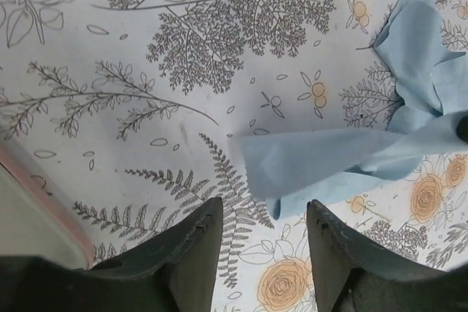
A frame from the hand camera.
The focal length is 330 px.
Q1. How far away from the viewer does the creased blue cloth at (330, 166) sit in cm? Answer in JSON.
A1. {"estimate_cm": 16.4}

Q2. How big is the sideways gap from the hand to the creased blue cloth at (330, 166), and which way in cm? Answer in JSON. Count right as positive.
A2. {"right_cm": 3.3}

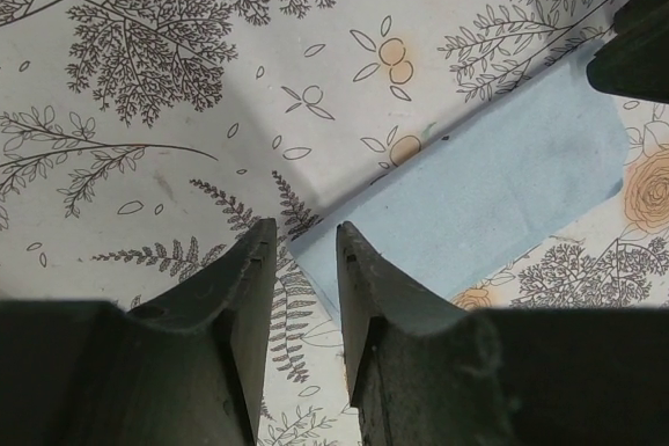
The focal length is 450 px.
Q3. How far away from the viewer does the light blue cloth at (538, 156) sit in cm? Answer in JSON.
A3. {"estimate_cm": 18.2}

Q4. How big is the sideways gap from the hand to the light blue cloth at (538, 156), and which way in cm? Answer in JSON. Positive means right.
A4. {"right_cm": 9.4}

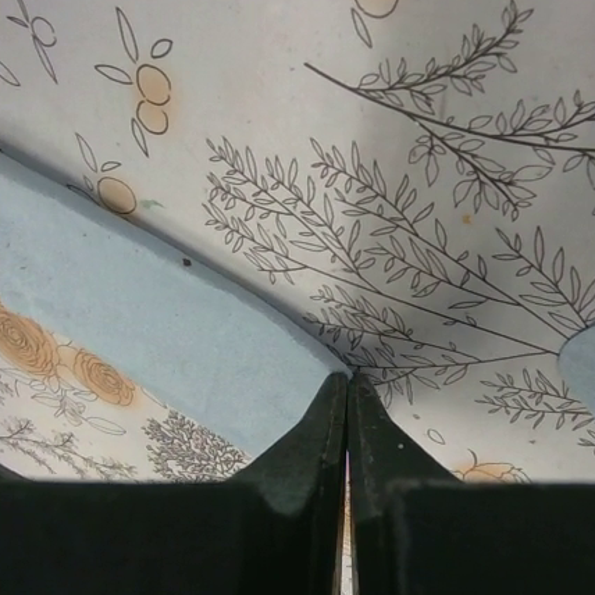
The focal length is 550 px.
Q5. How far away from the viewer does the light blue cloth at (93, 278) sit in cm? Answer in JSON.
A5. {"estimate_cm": 16.9}

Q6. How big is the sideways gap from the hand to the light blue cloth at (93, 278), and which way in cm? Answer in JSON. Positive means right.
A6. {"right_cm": -7.8}

